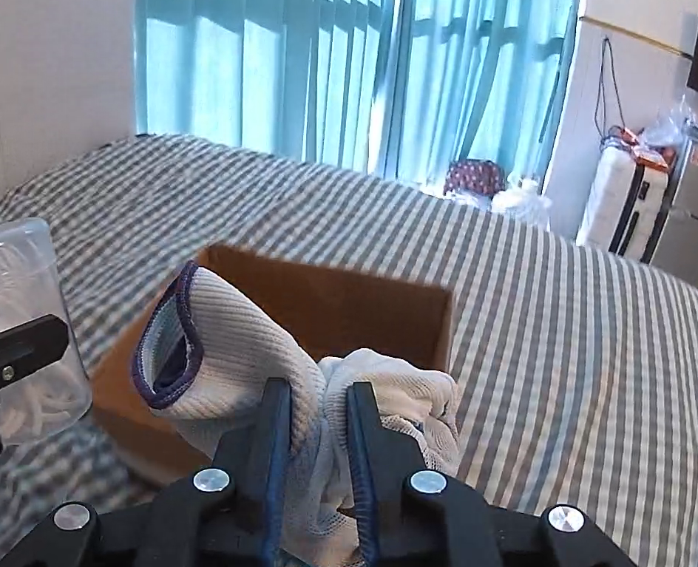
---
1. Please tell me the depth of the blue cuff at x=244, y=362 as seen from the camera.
approximately 12 cm
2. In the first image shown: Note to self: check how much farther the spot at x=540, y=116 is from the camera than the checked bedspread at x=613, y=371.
approximately 163 cm
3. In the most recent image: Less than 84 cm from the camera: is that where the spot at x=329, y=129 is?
no
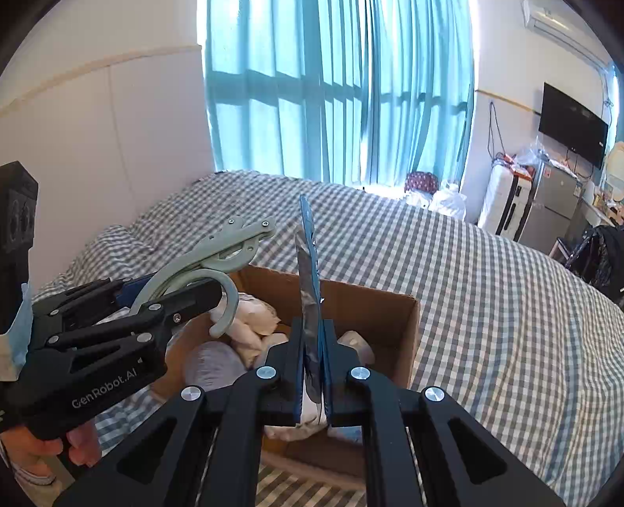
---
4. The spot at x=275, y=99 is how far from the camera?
approximately 97 cm
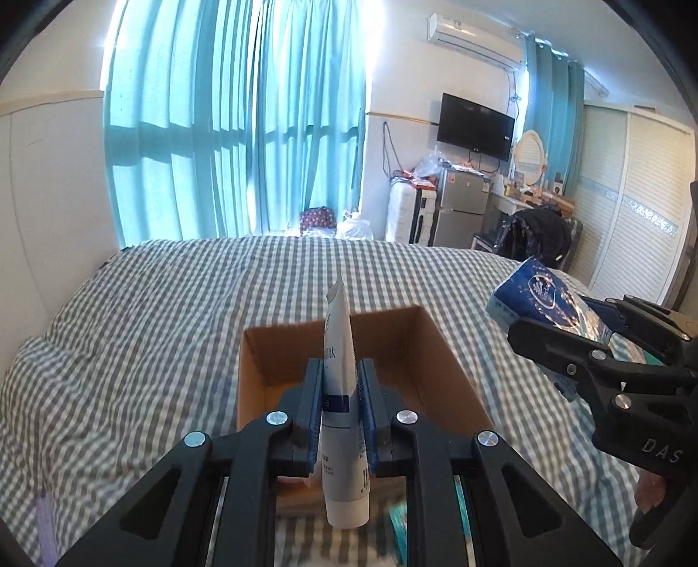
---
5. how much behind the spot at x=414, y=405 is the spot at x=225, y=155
approximately 106 cm
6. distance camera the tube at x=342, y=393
approximately 10 cm
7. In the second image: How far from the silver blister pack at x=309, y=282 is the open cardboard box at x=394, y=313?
approximately 18 cm
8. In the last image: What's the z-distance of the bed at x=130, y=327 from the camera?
approximately 38 cm
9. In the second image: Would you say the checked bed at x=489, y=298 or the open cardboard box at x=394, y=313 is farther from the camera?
the checked bed
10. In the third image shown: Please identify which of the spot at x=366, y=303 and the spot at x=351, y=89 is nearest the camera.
the spot at x=366, y=303
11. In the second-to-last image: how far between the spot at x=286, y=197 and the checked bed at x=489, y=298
approximately 50 cm
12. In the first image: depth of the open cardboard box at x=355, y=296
approximately 38 cm
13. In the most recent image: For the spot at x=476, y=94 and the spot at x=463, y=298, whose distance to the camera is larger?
the spot at x=476, y=94
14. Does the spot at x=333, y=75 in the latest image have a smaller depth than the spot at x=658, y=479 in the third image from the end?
no
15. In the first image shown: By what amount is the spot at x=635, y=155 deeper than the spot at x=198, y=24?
approximately 48 cm
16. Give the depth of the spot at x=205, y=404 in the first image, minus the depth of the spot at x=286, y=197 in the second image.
-49 cm
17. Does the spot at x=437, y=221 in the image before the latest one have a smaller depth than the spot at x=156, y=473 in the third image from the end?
no
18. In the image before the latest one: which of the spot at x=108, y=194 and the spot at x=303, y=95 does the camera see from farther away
the spot at x=303, y=95
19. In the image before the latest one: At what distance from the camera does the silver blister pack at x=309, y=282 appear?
approximately 9 cm
